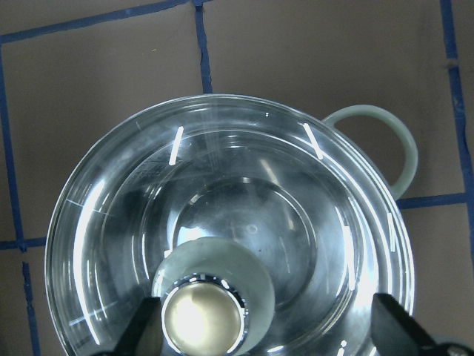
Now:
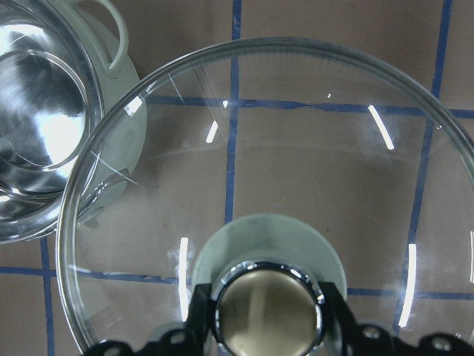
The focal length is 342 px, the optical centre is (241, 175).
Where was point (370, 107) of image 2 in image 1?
out of view
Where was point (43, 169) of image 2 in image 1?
hidden
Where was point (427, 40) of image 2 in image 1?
out of view
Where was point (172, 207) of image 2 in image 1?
hidden
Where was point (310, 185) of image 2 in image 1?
out of view
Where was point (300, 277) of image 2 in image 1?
moved
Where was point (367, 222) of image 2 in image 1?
out of view
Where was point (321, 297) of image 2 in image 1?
on the gripper
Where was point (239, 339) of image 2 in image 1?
out of view
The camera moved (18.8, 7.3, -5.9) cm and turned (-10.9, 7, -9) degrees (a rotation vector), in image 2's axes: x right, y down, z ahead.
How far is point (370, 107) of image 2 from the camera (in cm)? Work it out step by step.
In image 1: out of view, so can't triangulate
Depth by eye ≈ 39.6 cm
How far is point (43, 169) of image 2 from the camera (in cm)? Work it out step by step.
In image 1: hidden, so can't triangulate
Depth by eye ≈ 38.7 cm
